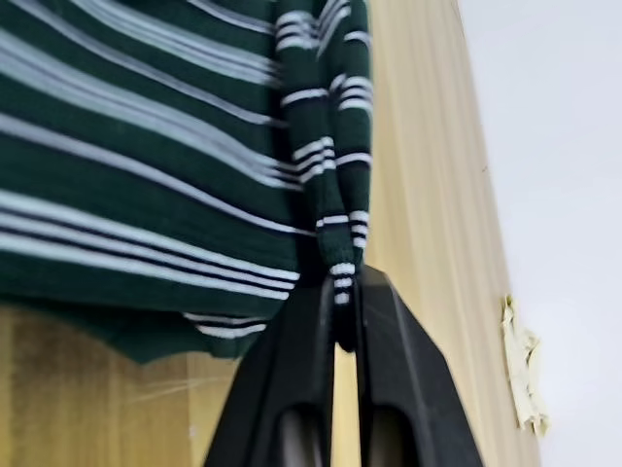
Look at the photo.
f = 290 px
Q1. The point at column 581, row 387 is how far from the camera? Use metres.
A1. 0.526 m

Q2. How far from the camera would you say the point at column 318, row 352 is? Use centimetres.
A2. 6.0 cm

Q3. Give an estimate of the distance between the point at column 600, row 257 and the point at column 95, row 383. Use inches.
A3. 28.7 in

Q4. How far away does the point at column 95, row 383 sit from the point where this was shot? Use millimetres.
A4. 96 mm

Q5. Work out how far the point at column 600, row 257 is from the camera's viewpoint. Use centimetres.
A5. 53.0 cm

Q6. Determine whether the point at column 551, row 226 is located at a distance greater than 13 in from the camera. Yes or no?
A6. yes

